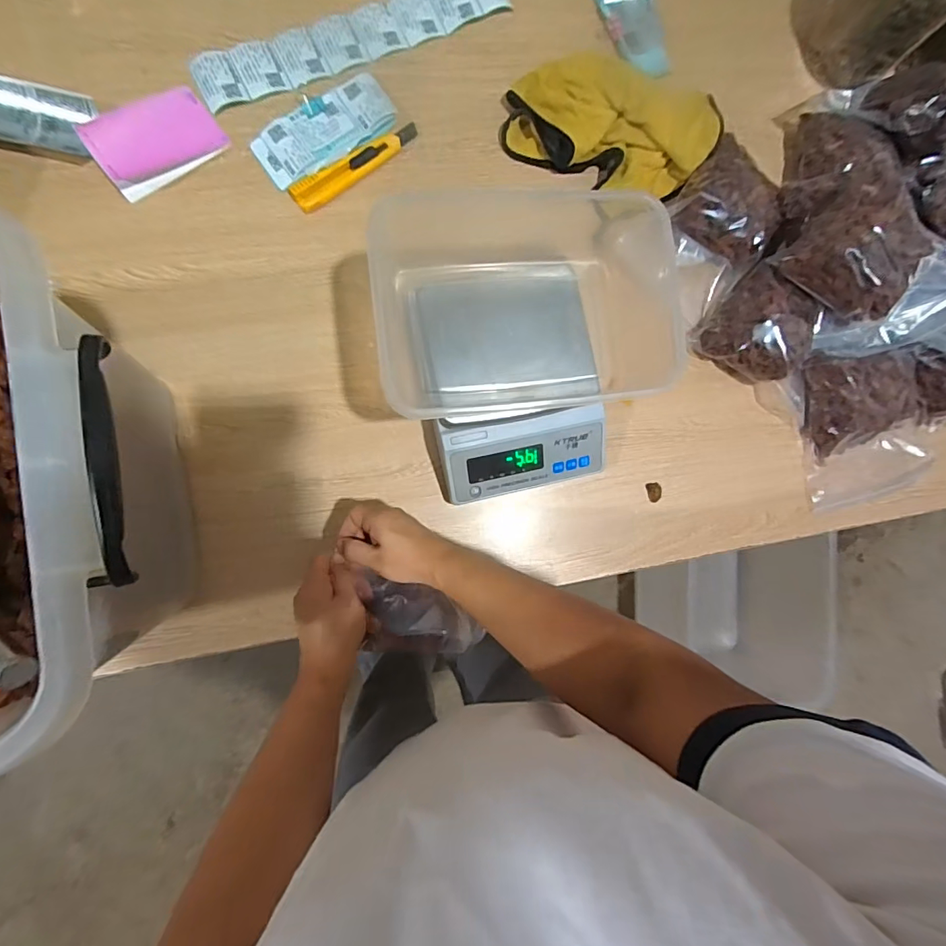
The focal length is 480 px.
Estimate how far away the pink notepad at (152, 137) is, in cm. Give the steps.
Edges: (99, 168), (205, 107)
Actual size: about 13.1 cm
Apparent size = sqrt((205 - 99)^2 + (168 - 107)^2) = 122 px
Depth = focal length * actual size / apparent size = 480 * 13.1 / 122 = 51.5 cm
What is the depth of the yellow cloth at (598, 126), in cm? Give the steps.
Edges: (507, 89), (707, 158)
Actual size: about 25.3 cm
Apparent size = sqrt((707 - 507)^2 + (158 - 89)^2) = 212 px
Depth = focal length * actual size / apparent size = 480 * 25.3 / 212 = 57.3 cm
